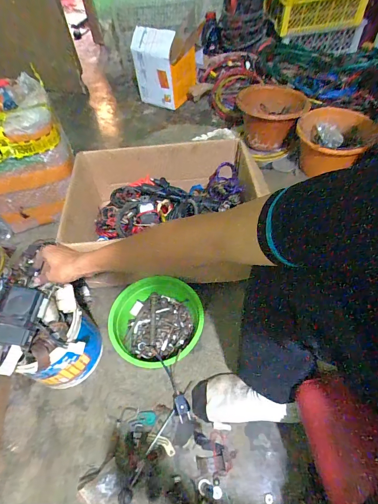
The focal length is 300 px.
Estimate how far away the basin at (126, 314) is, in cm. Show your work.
Edges: (107, 322), (204, 322)
Real size ≈ 24.5 cm
Size in the image = 204 - 107 = 97 px
Distance from the camera = focal length * real size / size in the image = 300 * 24.5 / 97 = 75.8 cm
